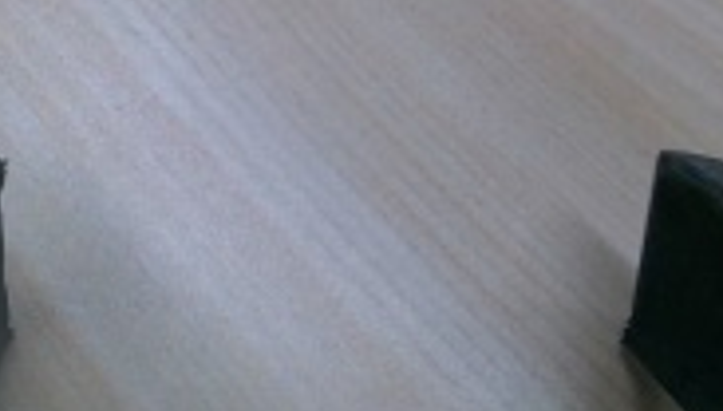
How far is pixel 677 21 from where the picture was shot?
134 millimetres

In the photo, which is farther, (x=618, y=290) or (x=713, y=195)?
(x=618, y=290)

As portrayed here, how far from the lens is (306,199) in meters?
0.11

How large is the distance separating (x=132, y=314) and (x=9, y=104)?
3.6 cm

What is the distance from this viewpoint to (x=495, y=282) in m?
0.11

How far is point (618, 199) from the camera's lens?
0.12 metres

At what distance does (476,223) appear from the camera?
11.6cm

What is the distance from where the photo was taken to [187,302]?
4.19 inches

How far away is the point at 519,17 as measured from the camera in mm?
131

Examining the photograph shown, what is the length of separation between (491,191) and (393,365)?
0.091ft

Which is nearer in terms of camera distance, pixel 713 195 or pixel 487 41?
pixel 713 195

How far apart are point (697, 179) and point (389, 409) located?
4.3cm

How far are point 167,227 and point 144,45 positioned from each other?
2.9cm

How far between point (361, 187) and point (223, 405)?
0.111ft

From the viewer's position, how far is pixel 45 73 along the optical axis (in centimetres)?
11.8

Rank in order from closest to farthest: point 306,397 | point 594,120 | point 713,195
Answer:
point 713,195, point 306,397, point 594,120

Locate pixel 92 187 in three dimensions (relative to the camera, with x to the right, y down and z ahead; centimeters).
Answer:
(-3.6, -0.2, 11.1)

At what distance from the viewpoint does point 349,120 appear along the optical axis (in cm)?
12.0

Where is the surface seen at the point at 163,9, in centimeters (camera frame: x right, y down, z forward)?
(-3.0, -2.9, 12.5)

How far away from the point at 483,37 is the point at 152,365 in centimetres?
6.7

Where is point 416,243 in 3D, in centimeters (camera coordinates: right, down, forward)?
(0.7, 0.5, 11.3)

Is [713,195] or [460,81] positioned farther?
[460,81]

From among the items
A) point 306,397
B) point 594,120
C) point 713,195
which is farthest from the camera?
point 594,120
